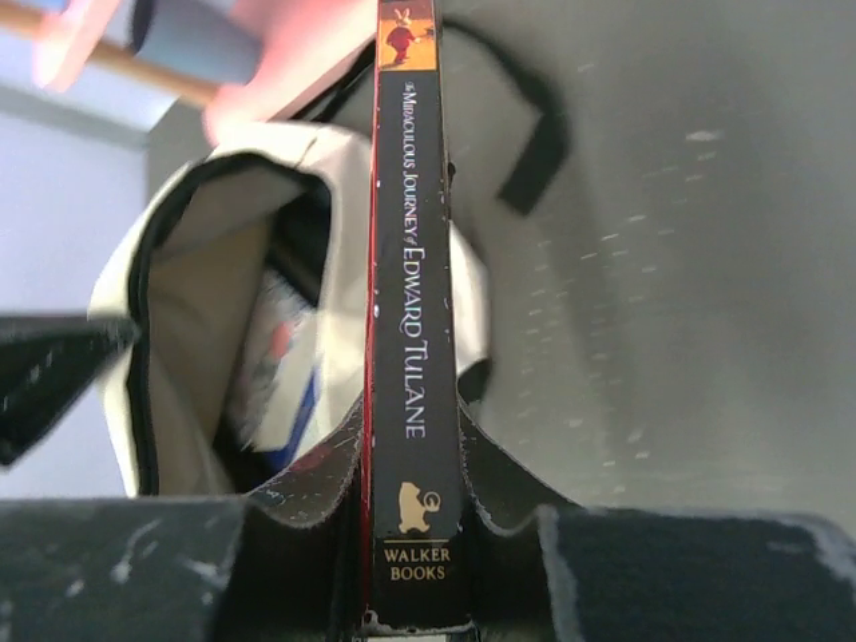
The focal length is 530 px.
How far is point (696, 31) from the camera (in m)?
0.27
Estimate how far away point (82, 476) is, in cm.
72.9
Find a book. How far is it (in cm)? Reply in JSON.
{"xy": [417, 587], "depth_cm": 7.5}
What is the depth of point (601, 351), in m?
0.29
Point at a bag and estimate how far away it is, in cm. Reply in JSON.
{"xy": [272, 210], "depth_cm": 42.2}
